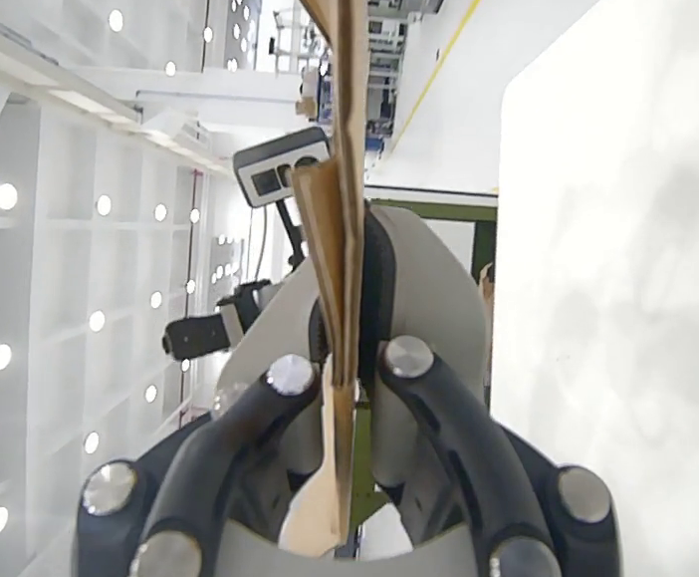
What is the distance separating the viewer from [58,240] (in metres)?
5.243

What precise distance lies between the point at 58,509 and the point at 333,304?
21.847 feet

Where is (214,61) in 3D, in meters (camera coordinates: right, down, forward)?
(-2.038, -3.375, 6.741)

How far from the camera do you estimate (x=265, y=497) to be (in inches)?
3.29

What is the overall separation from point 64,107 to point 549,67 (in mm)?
5767

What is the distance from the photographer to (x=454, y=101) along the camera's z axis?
3.493m

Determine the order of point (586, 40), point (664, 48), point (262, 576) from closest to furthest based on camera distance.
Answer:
1. point (262, 576)
2. point (664, 48)
3. point (586, 40)

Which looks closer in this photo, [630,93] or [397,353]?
[397,353]

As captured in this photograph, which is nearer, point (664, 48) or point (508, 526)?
point (508, 526)

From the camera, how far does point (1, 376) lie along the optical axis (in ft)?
15.542

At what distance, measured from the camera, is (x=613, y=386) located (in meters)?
0.393

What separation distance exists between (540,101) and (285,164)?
1.237 feet

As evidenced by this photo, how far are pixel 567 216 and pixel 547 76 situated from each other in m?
0.181

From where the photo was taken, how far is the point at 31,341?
491.2 cm

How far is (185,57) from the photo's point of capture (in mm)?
6584

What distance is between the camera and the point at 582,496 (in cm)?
7.1

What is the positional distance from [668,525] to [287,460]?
358 millimetres

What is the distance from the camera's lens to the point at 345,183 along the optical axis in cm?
8.5

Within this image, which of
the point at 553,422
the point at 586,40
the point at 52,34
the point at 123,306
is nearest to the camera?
the point at 586,40

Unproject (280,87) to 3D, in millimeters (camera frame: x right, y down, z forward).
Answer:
(-854, -2408, 5455)

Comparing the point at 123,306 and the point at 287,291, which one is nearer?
the point at 287,291

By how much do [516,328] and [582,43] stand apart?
1.123 ft

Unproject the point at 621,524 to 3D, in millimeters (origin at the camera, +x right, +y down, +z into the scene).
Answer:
(217, 190, 378)
